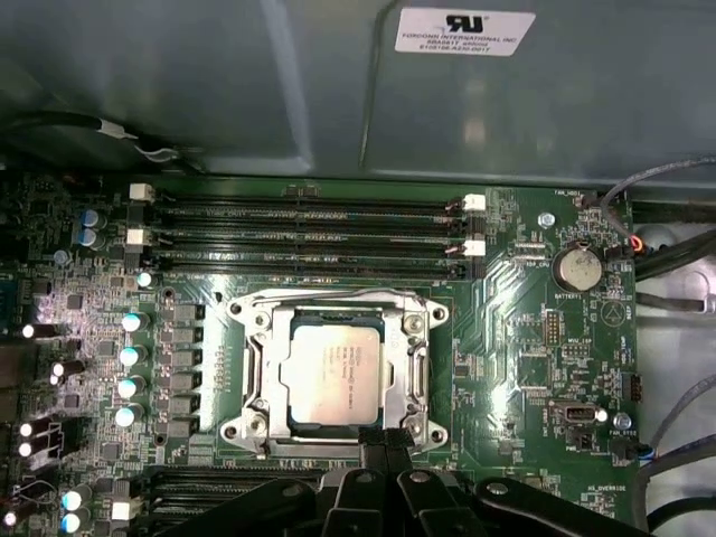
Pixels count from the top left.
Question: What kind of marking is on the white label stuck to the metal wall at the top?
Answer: It has a black logo with a few lines of small printed text beneath it.

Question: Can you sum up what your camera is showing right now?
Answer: I'm looking down at a green computer motherboard inside a metal case, with a processor in a silver frame, memory slots, cables on the right and my black gripper at the bottom.

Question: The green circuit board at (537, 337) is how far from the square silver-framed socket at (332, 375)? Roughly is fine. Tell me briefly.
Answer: The distance is about 0.10 meters.

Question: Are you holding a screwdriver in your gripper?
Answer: No, there's no screwdriver in my gripper.

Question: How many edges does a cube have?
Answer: Twelve edges

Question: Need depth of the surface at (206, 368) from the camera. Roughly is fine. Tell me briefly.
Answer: That's 0.20 meters.

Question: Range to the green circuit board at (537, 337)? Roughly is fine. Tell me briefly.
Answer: 0.21 meters.

